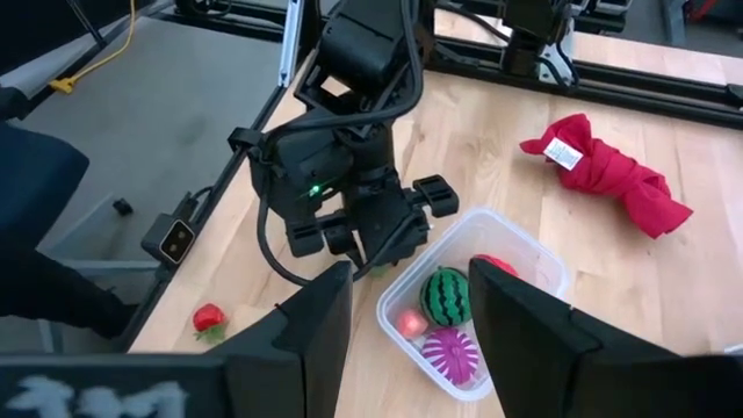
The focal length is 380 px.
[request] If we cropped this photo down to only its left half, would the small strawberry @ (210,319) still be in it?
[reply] yes
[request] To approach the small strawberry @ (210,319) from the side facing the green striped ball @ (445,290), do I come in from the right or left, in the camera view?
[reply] right
